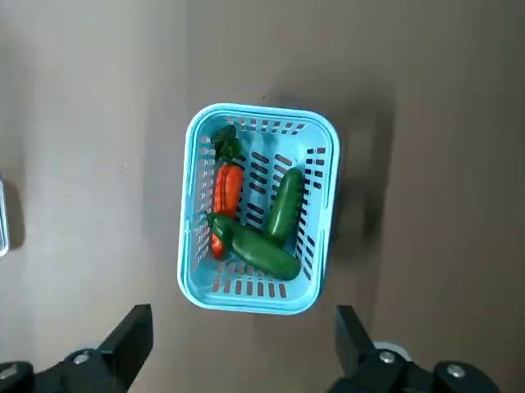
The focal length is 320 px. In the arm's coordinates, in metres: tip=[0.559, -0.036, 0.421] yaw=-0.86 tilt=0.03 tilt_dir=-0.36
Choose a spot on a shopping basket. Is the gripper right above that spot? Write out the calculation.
Shopping basket: at (253, 205)
Spot straight below the gripper: (254, 204)
Gap right in the picture ≈ -0.001 m
Gap up in the picture ≈ -0.003 m
Picture right, in the arm's axes = (cos(yaw), sin(yaw)) = (cos(-0.86), sin(-0.86)) = (0.652, -0.758)
Picture up, in the arm's axes = (-sin(yaw), cos(yaw)) = (0.758, 0.652)
Move = gap right × picture right + gap up × picture up = -0.001 × (0.652, -0.758) + (-0.003) × (0.758, 0.652) = (-0.003, -0.001) m
Goal = tip + move = (0.559, -0.036) + (-0.003, -0.001) = (0.556, -0.037) m
Length of the move = √((-0.003)² + (-0.001)²) = 0.003 m
Lined up (within 0.02 m)? 0.003 < 0.02, so yes
